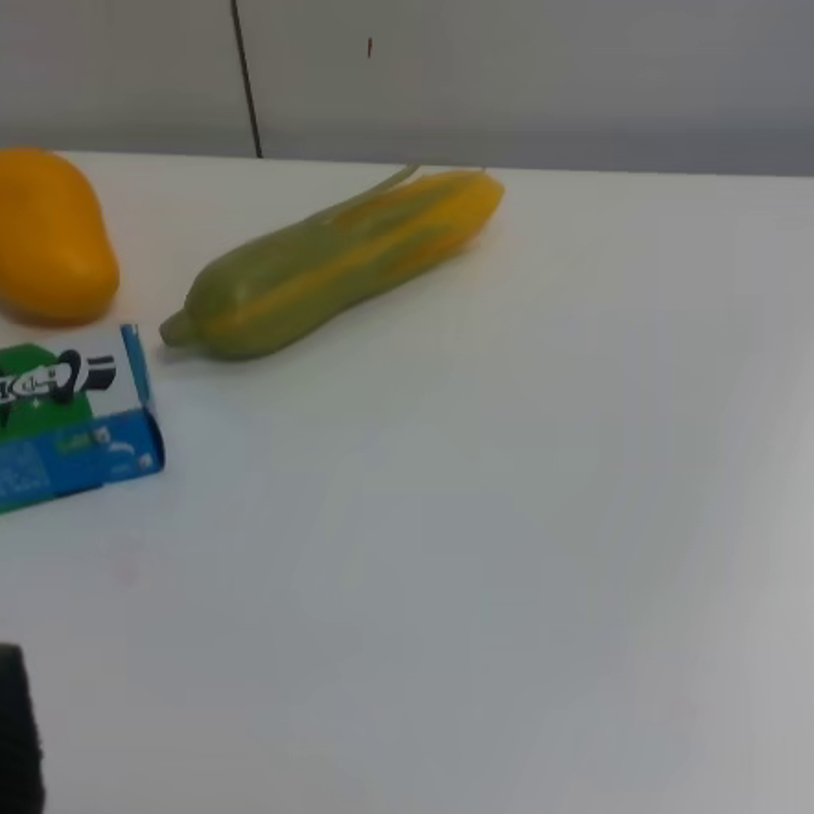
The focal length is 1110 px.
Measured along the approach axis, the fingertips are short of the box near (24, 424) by 335 mm.
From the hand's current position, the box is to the left.
